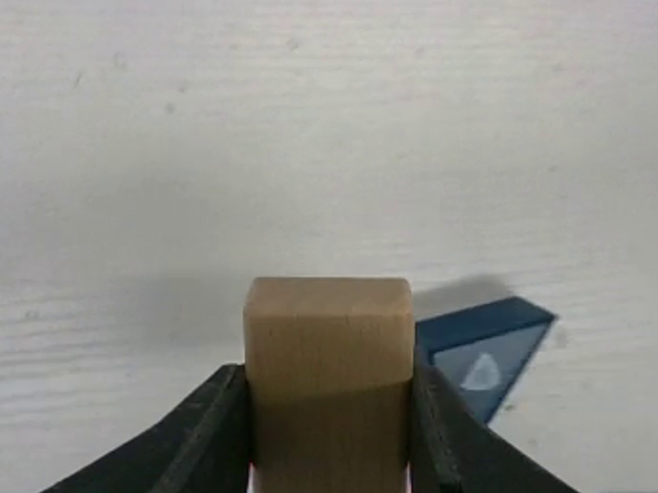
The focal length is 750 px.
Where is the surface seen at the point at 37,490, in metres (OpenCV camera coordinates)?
(-0.092, 0.077, 0.233)

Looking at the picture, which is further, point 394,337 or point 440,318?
point 440,318

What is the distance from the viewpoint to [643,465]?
10.53 inches

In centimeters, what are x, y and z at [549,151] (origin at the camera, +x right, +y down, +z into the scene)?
(7.3, -3.1, 24.6)

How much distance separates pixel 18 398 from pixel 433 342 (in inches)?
5.05

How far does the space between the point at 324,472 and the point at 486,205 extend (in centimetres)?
12.5

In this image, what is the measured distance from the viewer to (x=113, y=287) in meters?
0.229

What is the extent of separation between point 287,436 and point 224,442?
3.2cm

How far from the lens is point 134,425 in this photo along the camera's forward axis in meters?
0.236

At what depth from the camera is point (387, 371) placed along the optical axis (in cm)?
14.1

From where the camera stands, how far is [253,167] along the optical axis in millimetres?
231

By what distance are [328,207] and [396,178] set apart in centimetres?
2.4

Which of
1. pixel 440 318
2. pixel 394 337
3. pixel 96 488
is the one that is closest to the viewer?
pixel 96 488

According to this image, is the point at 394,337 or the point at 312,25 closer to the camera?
the point at 394,337

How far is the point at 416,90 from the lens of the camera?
0.236 metres

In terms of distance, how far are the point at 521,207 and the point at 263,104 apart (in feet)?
0.297

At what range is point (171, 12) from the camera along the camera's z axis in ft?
0.730

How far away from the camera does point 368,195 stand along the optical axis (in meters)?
0.238

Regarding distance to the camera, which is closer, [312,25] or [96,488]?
[96,488]

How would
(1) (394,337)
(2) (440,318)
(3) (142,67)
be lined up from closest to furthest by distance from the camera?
1. (1) (394,337)
2. (3) (142,67)
3. (2) (440,318)

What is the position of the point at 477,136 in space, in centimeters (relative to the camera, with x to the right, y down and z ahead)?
(4.8, -3.5, 24.2)

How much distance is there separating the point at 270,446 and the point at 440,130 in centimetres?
12.9

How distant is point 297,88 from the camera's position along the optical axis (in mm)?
231
